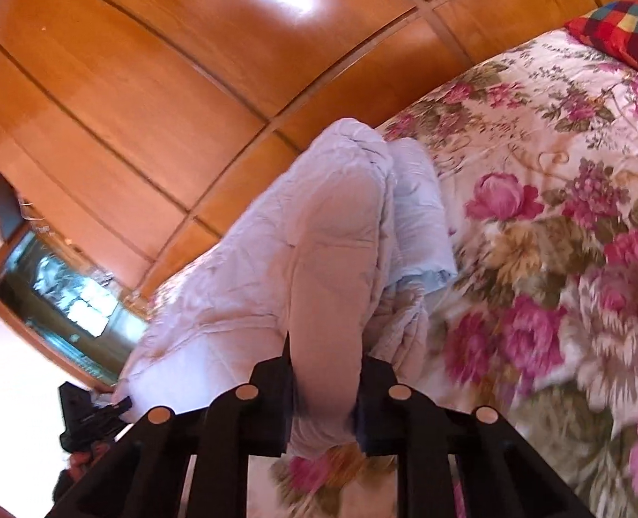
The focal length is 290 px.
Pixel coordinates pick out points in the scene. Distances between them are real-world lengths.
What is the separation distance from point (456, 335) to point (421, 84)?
0.48 m

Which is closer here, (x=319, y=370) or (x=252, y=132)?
(x=319, y=370)

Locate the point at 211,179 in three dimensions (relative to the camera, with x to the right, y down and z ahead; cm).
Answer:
(-27.3, -20.5, 68.5)

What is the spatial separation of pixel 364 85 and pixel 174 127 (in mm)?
445

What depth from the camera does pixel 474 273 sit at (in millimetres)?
172

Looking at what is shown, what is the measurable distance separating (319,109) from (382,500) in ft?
1.93

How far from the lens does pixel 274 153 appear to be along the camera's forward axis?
0.61 m

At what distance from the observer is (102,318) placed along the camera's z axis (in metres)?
2.97

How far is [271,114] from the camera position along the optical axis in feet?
1.77

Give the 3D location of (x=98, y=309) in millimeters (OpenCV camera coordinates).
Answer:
(-2885, 632, 2940)

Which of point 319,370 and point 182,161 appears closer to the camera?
point 319,370

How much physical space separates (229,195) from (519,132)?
659 millimetres

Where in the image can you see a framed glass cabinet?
(62, 306)

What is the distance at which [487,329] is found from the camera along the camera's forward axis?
140 mm

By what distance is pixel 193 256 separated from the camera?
92.8cm

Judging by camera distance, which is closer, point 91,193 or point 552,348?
point 552,348

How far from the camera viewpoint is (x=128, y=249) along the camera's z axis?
0.99 meters

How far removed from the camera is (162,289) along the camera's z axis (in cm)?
99.5
